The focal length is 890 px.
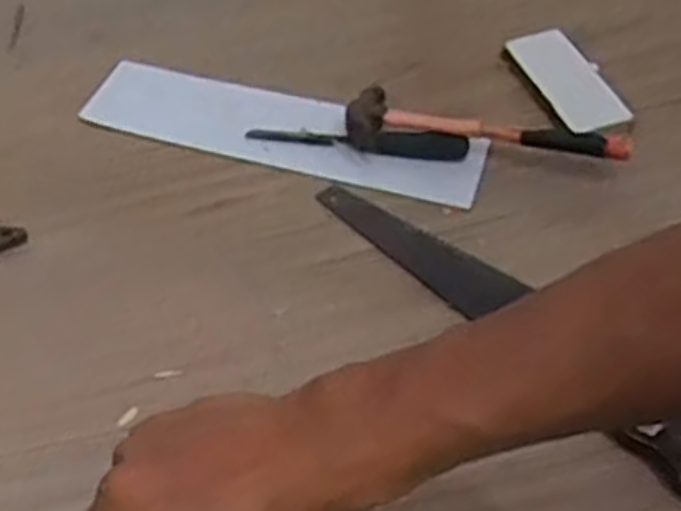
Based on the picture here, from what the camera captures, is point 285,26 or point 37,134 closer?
point 37,134

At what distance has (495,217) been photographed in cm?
86.1

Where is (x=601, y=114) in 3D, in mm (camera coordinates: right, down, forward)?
(256, -138, 924)

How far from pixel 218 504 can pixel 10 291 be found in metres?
0.538

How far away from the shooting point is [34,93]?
3.240 feet

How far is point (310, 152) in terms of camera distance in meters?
0.899

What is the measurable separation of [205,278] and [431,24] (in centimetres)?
42.3

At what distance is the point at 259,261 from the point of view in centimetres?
79.1

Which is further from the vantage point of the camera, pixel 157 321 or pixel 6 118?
pixel 6 118

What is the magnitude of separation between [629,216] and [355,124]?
0.271m

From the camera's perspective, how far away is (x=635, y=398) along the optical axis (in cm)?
33.6

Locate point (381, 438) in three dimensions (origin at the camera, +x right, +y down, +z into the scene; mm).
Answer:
(15, 69, 334)

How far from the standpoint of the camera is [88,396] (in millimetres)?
732

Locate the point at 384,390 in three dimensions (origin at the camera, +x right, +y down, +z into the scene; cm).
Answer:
(1.7, 5.2, 34.3)

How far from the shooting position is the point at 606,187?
2.792 feet

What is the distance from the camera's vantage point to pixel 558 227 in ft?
2.821

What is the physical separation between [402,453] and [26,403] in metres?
0.494

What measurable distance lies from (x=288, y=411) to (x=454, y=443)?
6.6 cm

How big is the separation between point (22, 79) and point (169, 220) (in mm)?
313

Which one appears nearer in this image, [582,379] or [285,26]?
[582,379]

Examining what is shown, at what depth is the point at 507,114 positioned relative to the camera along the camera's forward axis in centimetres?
97.9

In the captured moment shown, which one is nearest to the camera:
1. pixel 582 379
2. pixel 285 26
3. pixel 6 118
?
pixel 582 379

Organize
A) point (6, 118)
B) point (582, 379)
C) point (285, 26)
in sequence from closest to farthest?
point (582, 379) < point (6, 118) < point (285, 26)
